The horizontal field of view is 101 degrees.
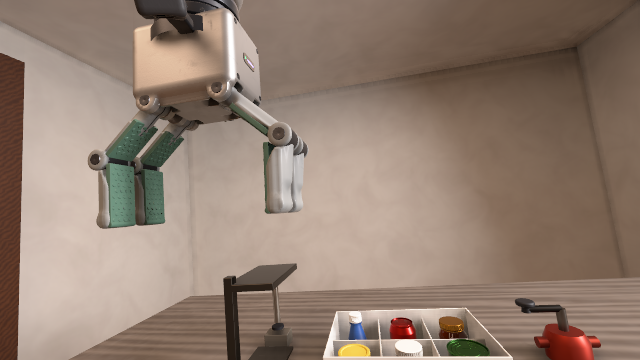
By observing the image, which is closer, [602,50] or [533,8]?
[533,8]

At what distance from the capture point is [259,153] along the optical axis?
3468 millimetres

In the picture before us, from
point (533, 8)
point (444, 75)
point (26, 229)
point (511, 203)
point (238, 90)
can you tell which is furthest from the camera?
point (444, 75)

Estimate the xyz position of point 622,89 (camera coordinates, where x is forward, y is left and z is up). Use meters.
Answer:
(2.468, -2.819, 0.843)

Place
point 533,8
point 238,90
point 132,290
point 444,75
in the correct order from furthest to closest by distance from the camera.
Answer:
point 444,75, point 132,290, point 533,8, point 238,90

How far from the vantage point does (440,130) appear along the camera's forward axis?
3091 mm

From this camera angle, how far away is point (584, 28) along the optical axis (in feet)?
8.489

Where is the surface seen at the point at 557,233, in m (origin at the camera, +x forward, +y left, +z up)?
(2.791, -2.503, -0.564)

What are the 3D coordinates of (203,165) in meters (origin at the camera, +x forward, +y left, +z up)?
(3.597, 1.582, 0.197)

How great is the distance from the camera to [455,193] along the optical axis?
3.002m

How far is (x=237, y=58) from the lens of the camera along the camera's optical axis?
0.186 meters

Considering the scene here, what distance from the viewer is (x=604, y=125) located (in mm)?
2691

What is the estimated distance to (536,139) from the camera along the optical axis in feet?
9.527

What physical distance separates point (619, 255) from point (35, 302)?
508.8 centimetres

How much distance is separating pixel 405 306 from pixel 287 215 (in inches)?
102.22

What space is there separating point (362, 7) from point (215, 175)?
2.625 meters

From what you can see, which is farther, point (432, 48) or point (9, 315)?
point (432, 48)

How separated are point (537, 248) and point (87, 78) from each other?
4.725 meters

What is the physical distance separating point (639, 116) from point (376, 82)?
241.3 centimetres

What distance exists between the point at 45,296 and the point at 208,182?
189.8 centimetres

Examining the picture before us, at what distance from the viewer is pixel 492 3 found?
2.123 meters

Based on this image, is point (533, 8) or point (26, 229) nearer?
point (26, 229)

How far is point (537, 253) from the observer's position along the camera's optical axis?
280.7cm
